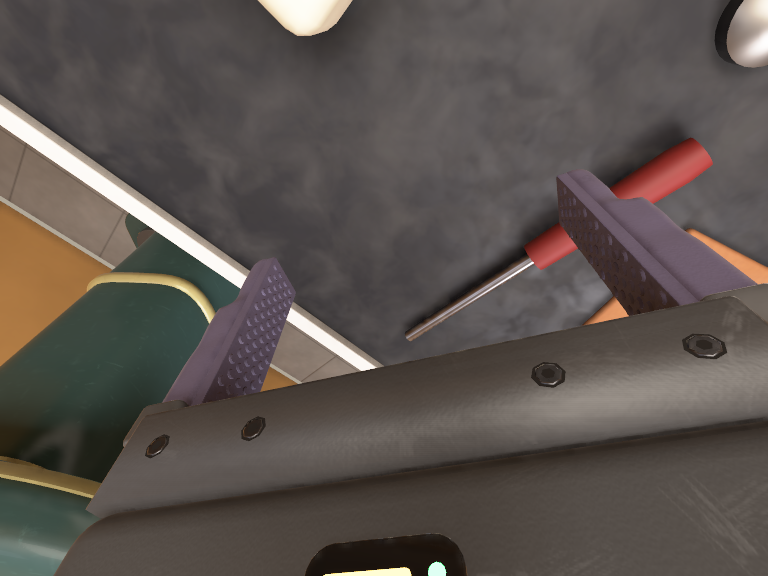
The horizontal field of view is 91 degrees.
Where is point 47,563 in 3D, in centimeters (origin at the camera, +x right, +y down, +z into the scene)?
(-23.7, 19.4, 26.8)

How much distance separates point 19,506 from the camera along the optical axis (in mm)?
277

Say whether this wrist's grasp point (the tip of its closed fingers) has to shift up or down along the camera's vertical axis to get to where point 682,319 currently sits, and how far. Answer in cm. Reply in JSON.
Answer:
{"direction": "down", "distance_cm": 2.4}

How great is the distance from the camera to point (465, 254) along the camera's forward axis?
1.129ft

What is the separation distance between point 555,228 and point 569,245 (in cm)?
1.8

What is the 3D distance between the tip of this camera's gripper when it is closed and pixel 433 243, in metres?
0.193

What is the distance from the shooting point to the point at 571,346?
59mm

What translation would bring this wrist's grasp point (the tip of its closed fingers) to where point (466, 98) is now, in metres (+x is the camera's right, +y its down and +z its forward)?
(0.047, -0.115, 0.116)

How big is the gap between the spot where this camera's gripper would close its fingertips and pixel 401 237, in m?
0.190

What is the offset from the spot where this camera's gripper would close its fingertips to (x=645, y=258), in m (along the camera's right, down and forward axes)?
(0.050, 0.012, -0.063)

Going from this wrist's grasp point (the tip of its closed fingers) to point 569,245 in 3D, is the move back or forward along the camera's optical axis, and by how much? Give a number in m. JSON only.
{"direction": "forward", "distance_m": 0.151}

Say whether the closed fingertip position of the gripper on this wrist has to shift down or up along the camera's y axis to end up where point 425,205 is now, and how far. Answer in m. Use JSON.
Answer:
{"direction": "up", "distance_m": 0.050}

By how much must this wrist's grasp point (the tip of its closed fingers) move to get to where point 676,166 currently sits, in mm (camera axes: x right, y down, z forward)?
(188, -64, 107)

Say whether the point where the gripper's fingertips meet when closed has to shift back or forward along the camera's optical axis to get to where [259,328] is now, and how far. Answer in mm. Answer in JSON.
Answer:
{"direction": "back", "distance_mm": 18}

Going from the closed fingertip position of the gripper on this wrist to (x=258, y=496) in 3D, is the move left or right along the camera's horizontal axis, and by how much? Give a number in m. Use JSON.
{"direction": "left", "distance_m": 0.030}

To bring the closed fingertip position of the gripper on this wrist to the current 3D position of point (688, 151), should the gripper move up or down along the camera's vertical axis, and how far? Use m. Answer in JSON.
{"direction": "up", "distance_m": 0.073}

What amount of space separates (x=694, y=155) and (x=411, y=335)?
0.267 m

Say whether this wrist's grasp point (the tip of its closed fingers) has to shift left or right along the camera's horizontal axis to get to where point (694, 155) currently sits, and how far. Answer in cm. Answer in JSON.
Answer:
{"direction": "right", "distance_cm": 19.6}

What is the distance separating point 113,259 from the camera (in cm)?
136.1

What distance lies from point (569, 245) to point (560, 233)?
0.039 feet
